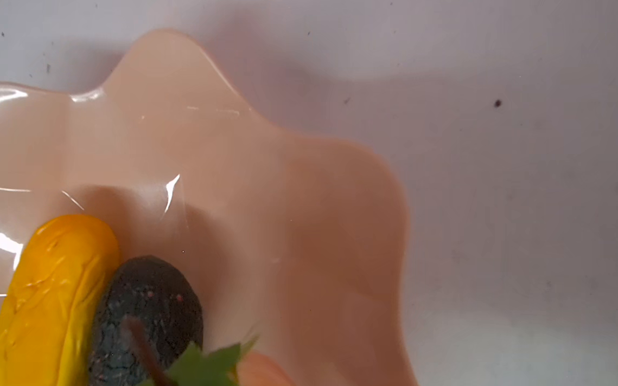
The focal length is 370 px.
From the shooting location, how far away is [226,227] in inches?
6.83

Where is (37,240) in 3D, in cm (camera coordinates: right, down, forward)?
(-12.0, 1.9, 13.8)

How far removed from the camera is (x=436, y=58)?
20.6 centimetres

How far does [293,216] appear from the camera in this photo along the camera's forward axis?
0.509 feet

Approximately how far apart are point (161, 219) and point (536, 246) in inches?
6.75

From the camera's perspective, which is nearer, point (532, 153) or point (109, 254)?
point (109, 254)

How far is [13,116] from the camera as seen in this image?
14.9 centimetres

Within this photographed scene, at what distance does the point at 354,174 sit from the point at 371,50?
0.101 m

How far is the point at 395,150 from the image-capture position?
19.6 centimetres

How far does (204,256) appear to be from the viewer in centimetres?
17.7

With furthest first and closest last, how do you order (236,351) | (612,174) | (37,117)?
(612,174) > (37,117) > (236,351)

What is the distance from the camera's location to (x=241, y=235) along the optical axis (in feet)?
0.564

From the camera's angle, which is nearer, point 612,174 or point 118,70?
point 118,70

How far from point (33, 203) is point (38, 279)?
0.193ft

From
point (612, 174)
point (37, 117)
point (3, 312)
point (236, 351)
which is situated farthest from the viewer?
point (612, 174)

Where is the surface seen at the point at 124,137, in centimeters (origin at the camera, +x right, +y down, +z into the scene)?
(-9.1, -2.6, 16.6)

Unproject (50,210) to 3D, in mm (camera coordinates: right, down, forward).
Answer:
(-143, 8, 174)

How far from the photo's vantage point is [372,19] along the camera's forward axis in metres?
0.212

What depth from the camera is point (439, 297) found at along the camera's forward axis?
182mm

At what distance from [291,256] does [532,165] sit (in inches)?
4.51

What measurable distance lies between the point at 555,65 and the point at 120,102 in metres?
0.200

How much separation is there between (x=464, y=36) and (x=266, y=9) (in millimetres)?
102

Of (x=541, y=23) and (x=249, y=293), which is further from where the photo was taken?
(x=541, y=23)
